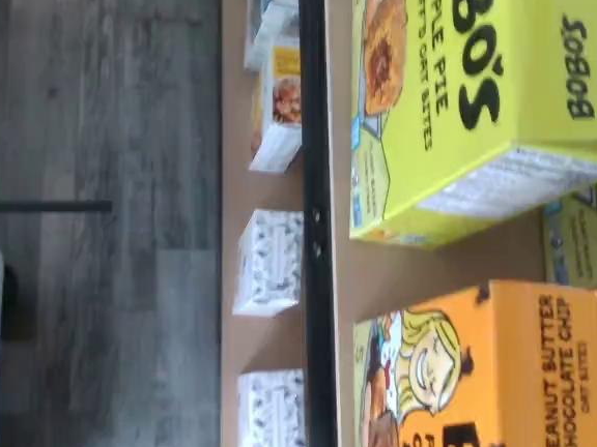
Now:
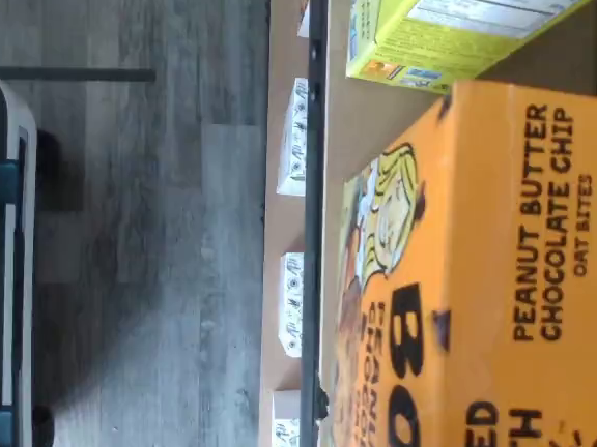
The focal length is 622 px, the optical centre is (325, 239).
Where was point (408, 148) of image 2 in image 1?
[442, 315]
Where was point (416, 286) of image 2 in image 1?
[471, 424]
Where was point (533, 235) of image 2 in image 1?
[552, 385]
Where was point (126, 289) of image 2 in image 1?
[79, 418]
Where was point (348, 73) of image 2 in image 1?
[352, 236]
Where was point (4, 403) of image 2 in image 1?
out of view
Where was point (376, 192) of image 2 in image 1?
[405, 342]
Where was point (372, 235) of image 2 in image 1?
[406, 377]
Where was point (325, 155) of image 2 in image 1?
[337, 302]
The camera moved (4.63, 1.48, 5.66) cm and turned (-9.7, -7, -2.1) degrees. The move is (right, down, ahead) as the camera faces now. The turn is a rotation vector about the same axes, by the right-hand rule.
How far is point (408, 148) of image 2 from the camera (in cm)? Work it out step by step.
Match in image 1: (442, 315)
Lens distortion: small
Corrected for the turn = (442, 315) rotated by (9.7, 7, 2.1) degrees = (521, 216)
Disparity in x = 521 - 408 = 113 px
Pixels from centre = 521 - 325 = 196 px
Depth = (focal length · move right - pixels from centre · move ahead) / disparity = (622 · 4.63 - 196 · 5.66) / 113 = (2879.86 - 1109.36) / 113 = 1770.5 / 113 = 15.7 cm
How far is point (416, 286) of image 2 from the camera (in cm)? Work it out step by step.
Match in image 1: (471, 424)
Lens distortion: small
Corrected for the turn = (471, 424) rotated by (9.7, 7, 2.1) degrees = (542, 325)
Disparity in x = 542 - 416 = 126 px
Pixels from centre = 542 - 325 = 217 px
Depth = (focal length · move right - pixels from centre · move ahead) / disparity = (622 · 4.63 - 217 · 5.66) / 126 = (2879.86 - 1228.22) / 126 = 1651.64 / 126 = 13.1 cm
